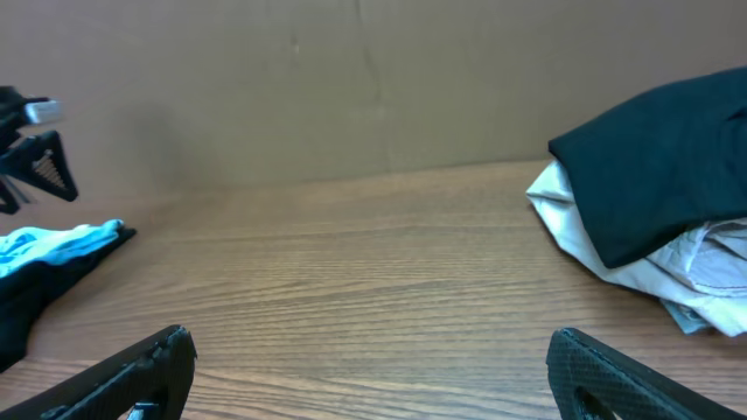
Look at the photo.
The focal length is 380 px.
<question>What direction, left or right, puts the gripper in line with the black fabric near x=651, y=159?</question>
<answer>Right</answer>
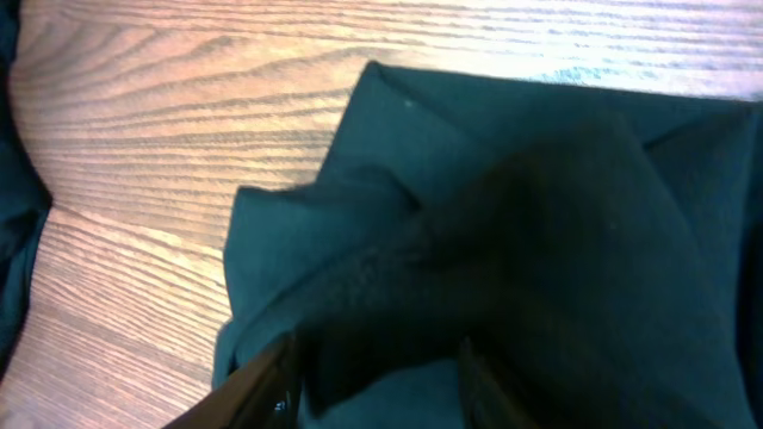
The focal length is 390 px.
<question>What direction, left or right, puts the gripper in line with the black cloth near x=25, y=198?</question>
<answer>Left</answer>
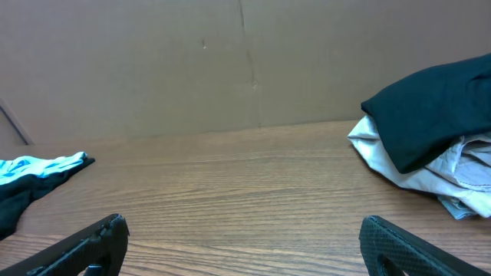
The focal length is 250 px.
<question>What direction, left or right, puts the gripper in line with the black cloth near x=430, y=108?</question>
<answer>Right</answer>
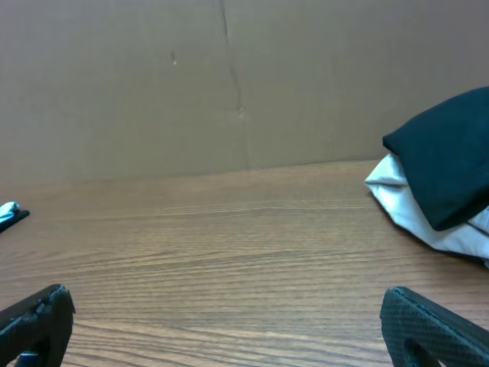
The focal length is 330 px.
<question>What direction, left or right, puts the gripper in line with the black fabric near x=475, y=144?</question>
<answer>Right</answer>
